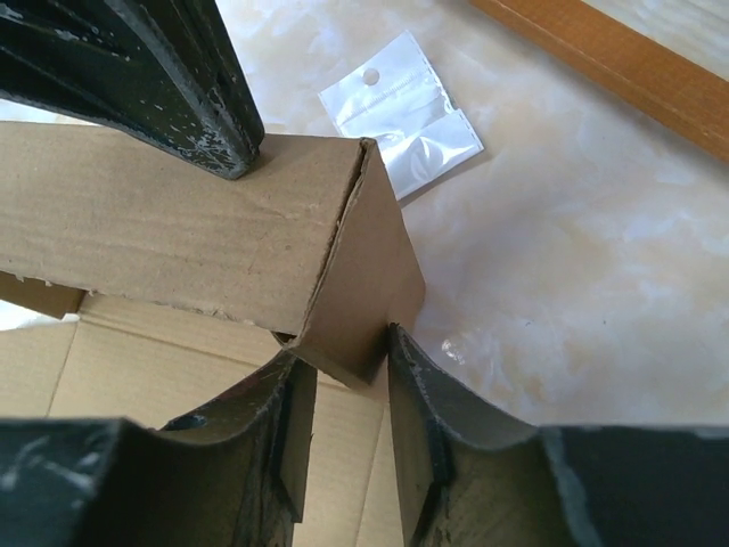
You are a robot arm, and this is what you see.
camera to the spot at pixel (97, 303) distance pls 232 mm
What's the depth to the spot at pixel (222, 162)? 103 mm
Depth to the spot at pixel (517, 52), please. 195 mm
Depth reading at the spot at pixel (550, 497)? 36 mm
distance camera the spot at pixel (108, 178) 120 mm
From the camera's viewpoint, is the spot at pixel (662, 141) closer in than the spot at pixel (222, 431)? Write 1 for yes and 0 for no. 0
